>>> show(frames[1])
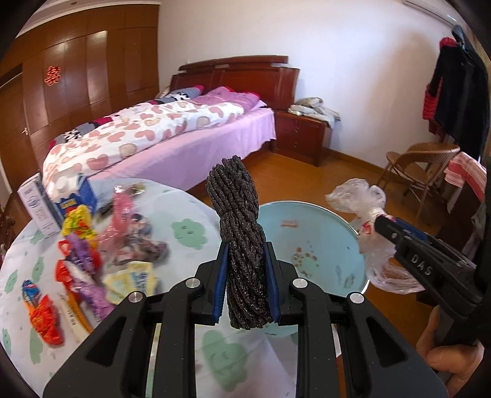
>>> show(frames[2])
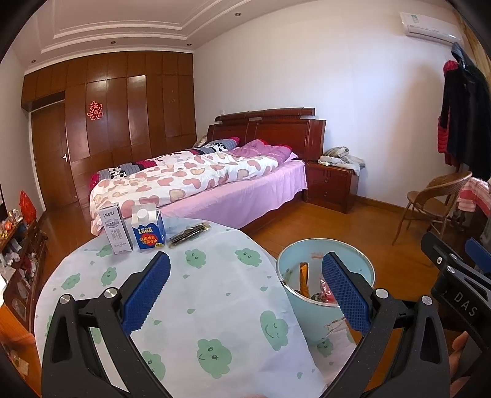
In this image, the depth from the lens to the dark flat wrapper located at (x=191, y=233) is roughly 1.5 ft.
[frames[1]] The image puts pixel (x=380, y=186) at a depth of 4.9 ft.
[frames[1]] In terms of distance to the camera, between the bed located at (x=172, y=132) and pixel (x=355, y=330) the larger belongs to the bed located at (x=172, y=132).
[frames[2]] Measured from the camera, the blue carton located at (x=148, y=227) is 1.4 ft away.
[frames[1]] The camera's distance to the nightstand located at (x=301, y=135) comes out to 5.6 ft.
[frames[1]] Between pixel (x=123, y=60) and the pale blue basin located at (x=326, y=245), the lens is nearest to the pale blue basin located at (x=326, y=245).
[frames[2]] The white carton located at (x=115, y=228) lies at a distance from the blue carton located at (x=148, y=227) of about 0.3 ft.
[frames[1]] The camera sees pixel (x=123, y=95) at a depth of 8.1 ft.
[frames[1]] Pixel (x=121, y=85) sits 7.6 ft from the camera.
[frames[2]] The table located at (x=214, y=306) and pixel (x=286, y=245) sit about 4.0 ft from each other.
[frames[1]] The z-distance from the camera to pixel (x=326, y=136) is 5.5 ft.
